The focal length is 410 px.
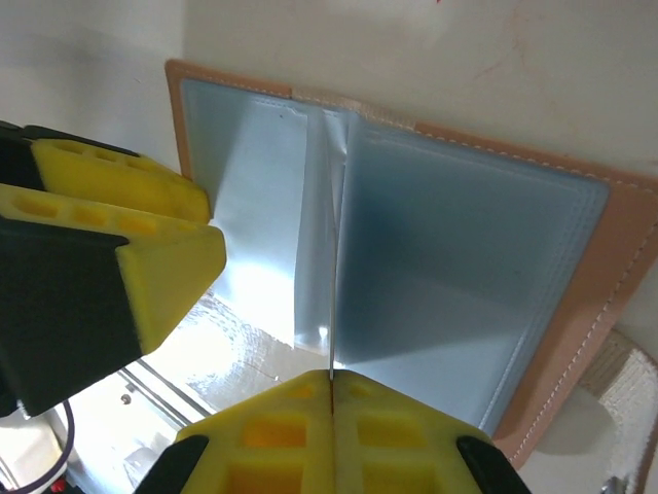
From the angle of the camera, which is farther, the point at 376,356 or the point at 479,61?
the point at 376,356

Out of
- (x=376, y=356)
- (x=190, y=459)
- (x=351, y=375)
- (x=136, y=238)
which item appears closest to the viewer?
(x=190, y=459)

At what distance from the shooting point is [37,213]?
10.4 centimetres

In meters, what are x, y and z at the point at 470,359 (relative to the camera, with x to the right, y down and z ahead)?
(0.046, 0.036, 0.128)

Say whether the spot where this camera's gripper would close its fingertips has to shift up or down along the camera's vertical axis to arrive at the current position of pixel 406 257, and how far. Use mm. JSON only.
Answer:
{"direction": "up", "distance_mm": 30}

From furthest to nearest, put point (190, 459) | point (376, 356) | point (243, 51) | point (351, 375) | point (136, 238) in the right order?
point (376, 356)
point (243, 51)
point (136, 238)
point (351, 375)
point (190, 459)

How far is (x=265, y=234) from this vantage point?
15.8 cm

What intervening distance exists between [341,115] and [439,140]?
30 mm

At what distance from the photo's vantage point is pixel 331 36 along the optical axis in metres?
0.11

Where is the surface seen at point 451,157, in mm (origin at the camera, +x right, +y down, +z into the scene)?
(33, -23, 106)

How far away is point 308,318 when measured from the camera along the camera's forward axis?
16.5cm

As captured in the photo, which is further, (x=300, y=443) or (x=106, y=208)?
(x=106, y=208)

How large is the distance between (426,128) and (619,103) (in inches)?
1.66

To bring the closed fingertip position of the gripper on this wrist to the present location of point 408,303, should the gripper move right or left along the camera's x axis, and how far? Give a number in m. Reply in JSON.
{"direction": "right", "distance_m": 0.025}

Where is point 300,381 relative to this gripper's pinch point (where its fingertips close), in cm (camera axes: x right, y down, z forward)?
(-0.7, -0.6, -1.1)

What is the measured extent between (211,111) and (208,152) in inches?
0.63

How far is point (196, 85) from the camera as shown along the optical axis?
147 millimetres

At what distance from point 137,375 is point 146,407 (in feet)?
0.11

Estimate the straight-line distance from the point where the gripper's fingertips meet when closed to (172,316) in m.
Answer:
0.05

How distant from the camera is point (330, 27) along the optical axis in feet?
0.36

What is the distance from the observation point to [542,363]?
115mm

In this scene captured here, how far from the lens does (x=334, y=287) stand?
14.5cm

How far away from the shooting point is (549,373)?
115 millimetres

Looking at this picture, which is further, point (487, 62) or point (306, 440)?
point (487, 62)

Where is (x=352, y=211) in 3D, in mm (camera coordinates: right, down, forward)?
(8, -11, 130)

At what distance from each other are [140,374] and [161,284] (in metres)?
0.23
